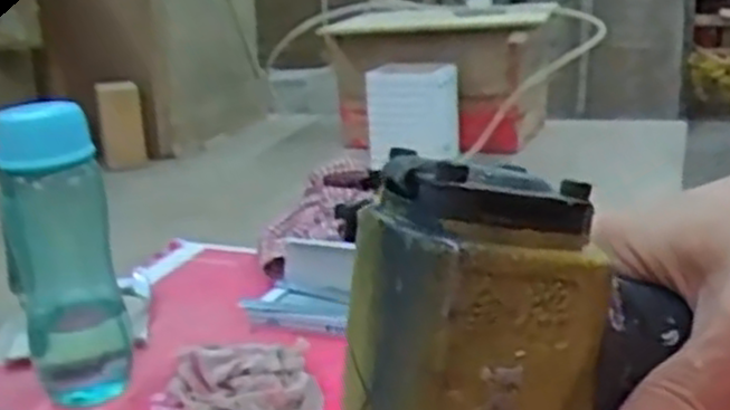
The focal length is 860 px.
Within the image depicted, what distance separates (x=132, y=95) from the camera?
1.383m

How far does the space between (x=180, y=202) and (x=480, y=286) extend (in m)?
1.119

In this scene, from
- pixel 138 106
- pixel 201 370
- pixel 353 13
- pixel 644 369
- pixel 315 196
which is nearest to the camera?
pixel 644 369

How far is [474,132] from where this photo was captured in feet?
4.391

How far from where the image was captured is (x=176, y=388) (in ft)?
2.251

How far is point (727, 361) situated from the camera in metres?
0.235

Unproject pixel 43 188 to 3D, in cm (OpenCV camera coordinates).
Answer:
(-24.2, -1.3, 64.8)

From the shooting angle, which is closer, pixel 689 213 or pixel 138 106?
pixel 689 213

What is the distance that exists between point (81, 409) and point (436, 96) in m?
0.770

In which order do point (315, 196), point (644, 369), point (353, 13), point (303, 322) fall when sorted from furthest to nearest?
point (353, 13), point (315, 196), point (303, 322), point (644, 369)

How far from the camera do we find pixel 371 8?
1619 mm

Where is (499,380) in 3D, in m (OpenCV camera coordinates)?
(0.034, 0.044, 0.218)

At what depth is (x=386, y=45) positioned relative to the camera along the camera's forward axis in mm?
1352

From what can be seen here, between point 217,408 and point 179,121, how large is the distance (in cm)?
92.9

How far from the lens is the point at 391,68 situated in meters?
1.294

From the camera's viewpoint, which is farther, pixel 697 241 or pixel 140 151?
pixel 140 151

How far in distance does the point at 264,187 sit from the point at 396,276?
1148 millimetres

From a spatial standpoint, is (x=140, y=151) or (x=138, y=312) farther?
(x=140, y=151)

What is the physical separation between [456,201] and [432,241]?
0.013 metres

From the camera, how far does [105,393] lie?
27.96 inches

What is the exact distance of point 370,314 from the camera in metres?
0.233

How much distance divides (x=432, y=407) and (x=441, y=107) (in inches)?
43.72

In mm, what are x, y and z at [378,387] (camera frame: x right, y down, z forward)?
(4, 48, 226)
